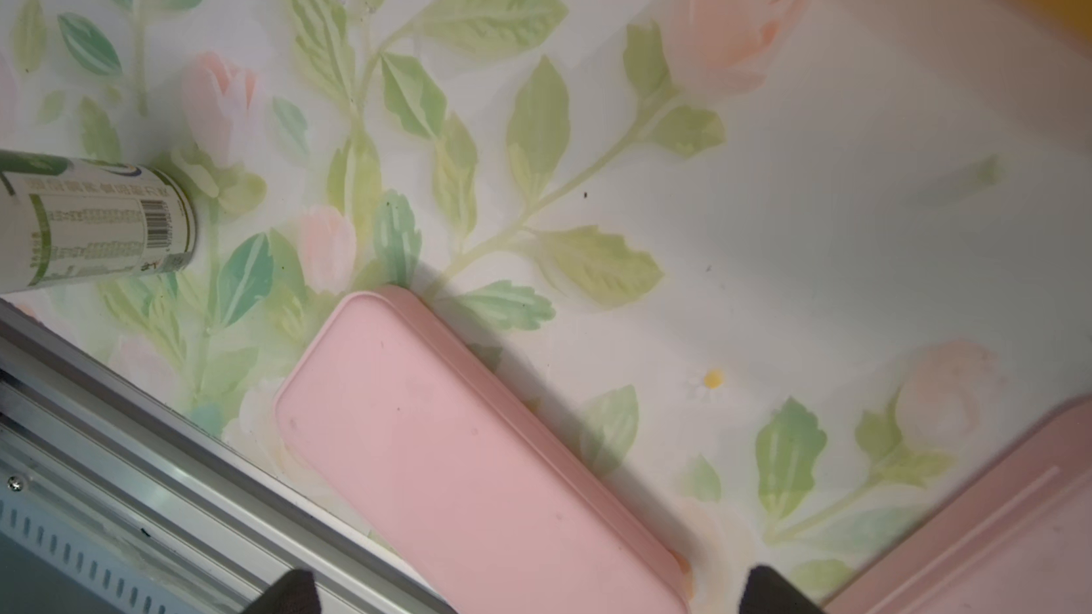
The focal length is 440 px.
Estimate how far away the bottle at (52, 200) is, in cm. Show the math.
True size ~ 4.7 cm
Edge pixels: (52, 155), (52, 283)
Apparent size = 283 - 155 = 128 px
Depth = focal length * true size / apparent size = 440 * 4.7 / 128 = 16.2 cm
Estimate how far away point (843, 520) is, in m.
0.194
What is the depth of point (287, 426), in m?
0.203
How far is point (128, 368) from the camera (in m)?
0.254
